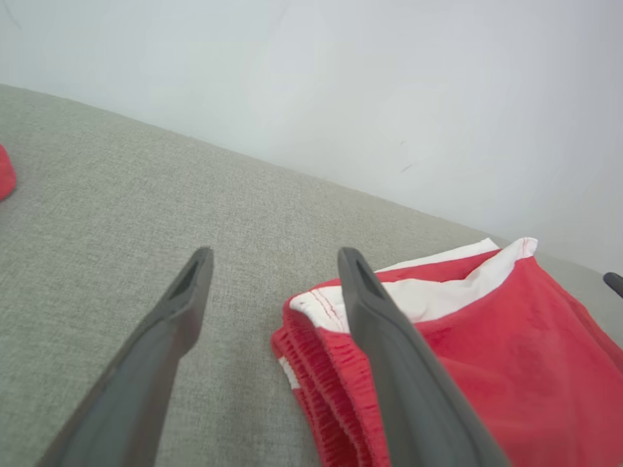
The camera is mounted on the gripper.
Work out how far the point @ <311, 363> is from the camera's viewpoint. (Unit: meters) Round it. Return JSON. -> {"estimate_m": 0.13}
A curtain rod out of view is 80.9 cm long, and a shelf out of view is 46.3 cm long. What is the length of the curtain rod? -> The curtain rod is 80.9 cm long.
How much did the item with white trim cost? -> The photo can't tell me what it cost.
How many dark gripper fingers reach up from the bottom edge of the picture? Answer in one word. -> Two
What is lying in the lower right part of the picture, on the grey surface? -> A folded red and white cloth
